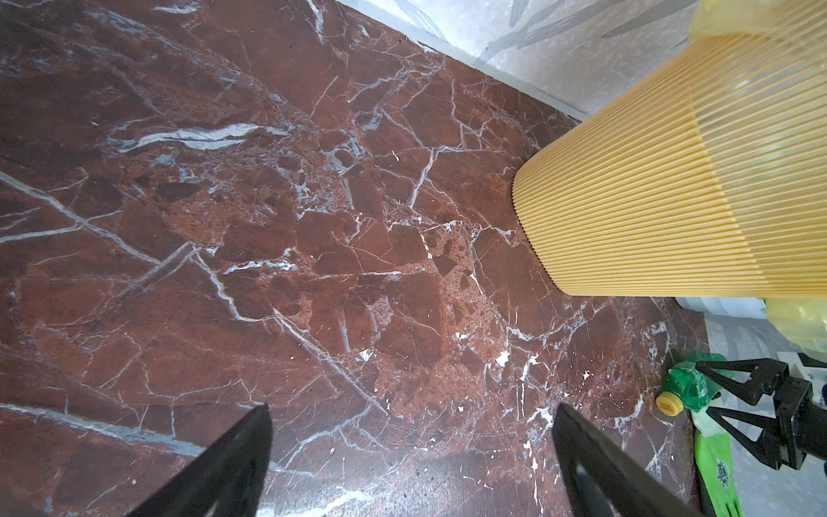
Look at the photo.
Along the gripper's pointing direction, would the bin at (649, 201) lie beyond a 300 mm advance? No.
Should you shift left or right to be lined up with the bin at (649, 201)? Right.
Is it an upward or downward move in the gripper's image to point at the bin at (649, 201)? Up.
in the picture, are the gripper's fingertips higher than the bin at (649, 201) No.
